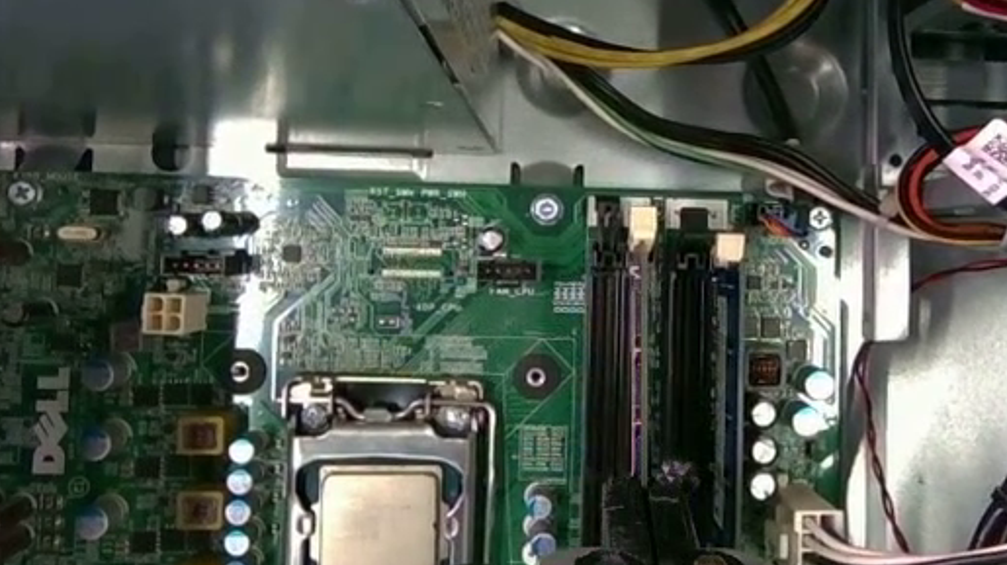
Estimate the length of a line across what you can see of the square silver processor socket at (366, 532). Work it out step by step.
Physical size: about 3.1 cm
Edge pixels: (315, 532), (440, 532)
Size in pixels = 440 - 315 = 125 px
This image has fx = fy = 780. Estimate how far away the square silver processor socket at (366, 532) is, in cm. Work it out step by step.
Distance from the camera = focal length * physical size / size in pixels = 780 * 3.1 / 125 = 19.3 cm
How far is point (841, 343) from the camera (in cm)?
21.6
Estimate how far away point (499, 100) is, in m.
0.20
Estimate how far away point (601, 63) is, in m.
0.18
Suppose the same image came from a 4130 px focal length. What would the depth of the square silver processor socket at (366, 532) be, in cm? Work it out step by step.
Distance from the camera = focal length * physical size / size in pixels = 4130 * 3.1 / 125 = 102.4 cm
